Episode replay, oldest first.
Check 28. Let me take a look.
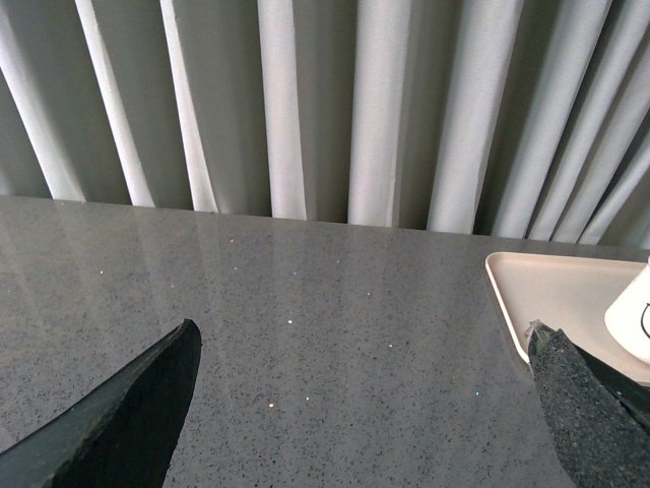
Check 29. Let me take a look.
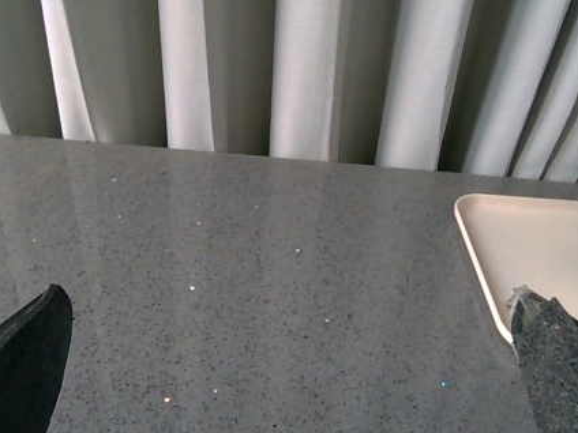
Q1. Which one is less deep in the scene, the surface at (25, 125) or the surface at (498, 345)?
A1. The surface at (498, 345)

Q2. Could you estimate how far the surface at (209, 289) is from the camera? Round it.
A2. 46 cm

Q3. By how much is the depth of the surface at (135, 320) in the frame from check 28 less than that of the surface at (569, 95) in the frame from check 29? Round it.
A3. 13 cm

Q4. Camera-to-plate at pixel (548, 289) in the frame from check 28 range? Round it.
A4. 53 cm

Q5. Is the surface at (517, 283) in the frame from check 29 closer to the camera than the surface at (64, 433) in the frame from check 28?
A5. No

